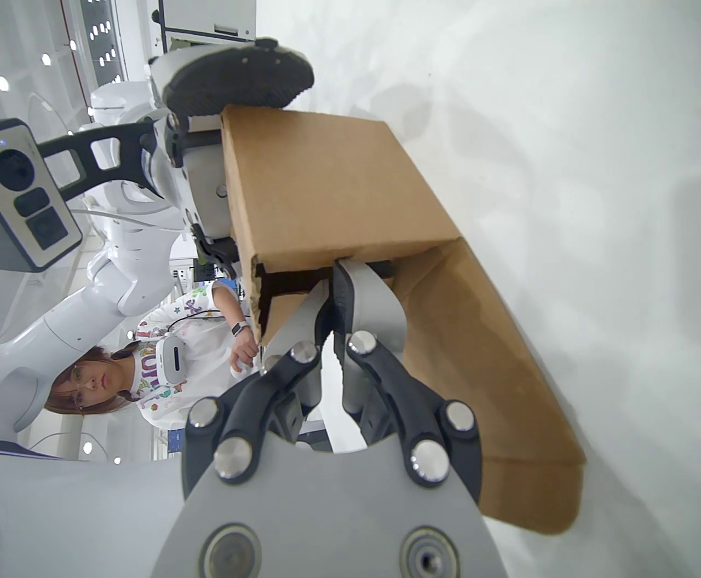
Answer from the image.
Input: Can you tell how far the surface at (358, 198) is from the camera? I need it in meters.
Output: I'd estimate 0.110 metres.
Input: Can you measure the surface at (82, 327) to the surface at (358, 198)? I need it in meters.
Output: I get 0.535 metres.
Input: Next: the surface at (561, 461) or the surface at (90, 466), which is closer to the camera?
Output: Going with the surface at (561, 461).
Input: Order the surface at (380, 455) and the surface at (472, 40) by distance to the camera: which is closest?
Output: The surface at (380, 455), it seems.
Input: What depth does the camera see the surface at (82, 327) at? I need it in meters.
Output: Somewhere near 0.402 metres.
